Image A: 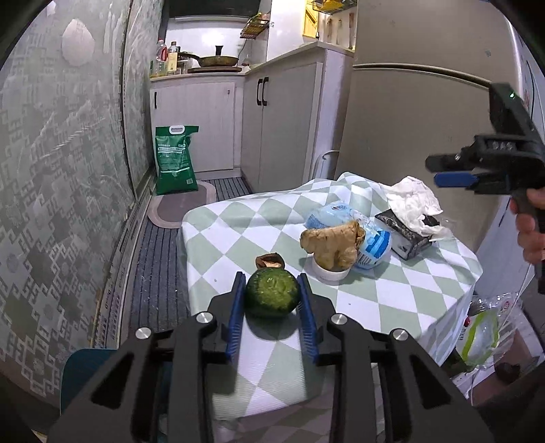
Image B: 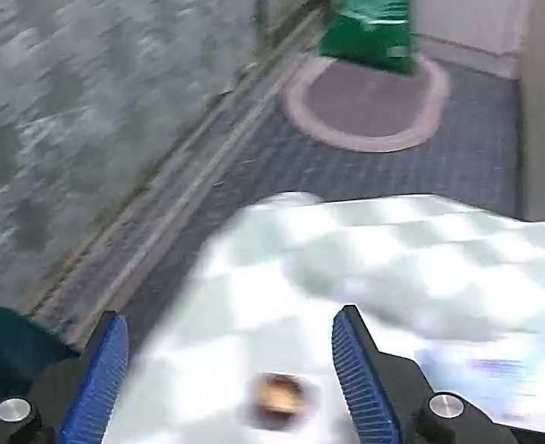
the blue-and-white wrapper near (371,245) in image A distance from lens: 0.147 m
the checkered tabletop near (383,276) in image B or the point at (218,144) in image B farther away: the point at (218,144) in image B
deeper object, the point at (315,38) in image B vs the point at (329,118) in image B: the point at (315,38) in image B
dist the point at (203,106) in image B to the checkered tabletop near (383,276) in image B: 0.677 m
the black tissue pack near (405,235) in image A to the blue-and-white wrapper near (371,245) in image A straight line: 0.047 m
